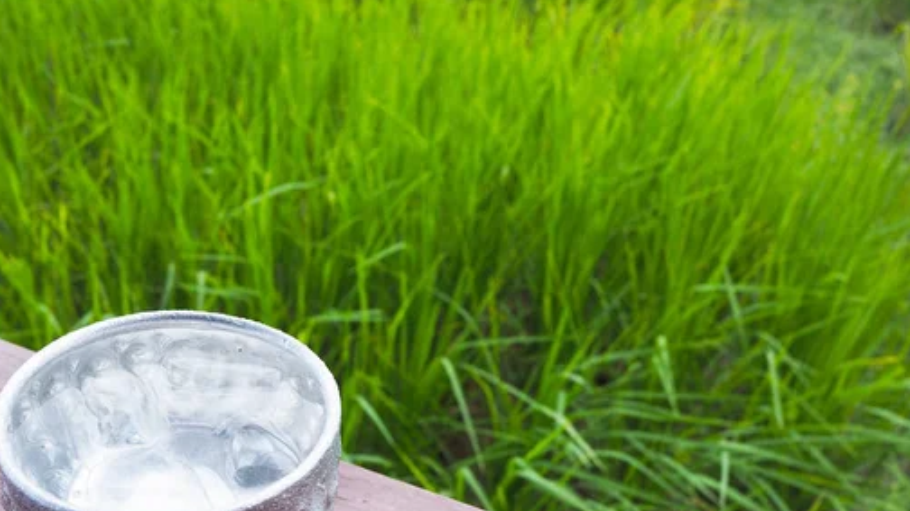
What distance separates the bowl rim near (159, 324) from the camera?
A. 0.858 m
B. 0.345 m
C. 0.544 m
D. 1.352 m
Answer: C
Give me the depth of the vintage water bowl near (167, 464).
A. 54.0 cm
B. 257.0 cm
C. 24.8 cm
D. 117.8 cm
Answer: A
